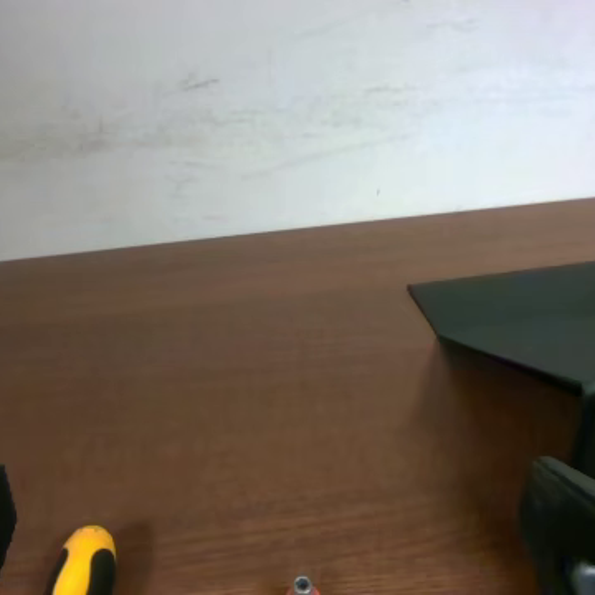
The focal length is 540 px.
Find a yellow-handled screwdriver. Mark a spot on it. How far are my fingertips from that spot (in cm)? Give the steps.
Where the fingertips would meet: pixel (264, 489), depth ≈ 9.5 cm
Yellow-handled screwdriver: pixel (86, 567), depth ≈ 23.7 cm
Forward = object depth − fingertip depth = 23.7 − 9.5 = 14.2 cm
Right of the fingertips ≈ -8.1 cm
Down from the fingertips ≈ 8.6 cm
Total distance = √(forward² + right² + down²) = √(14.2² + (-8.1)² + 8.6²) = 18.5 cm
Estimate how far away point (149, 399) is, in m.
0.386
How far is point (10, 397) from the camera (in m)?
0.402
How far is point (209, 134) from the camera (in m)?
0.581
